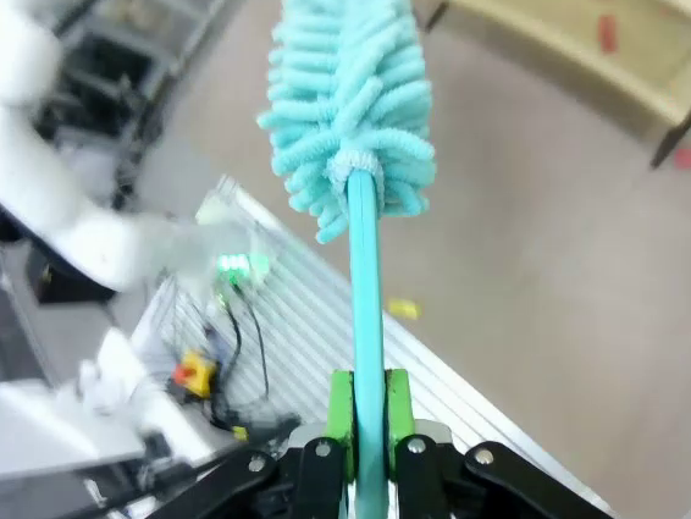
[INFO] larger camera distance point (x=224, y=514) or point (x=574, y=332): point (x=574, y=332)
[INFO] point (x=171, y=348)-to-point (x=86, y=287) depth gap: 40.3 inches
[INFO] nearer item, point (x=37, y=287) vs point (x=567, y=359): point (x=567, y=359)
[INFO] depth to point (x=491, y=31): 22.8 inches
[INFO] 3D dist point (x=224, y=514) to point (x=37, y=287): 91.8 inches
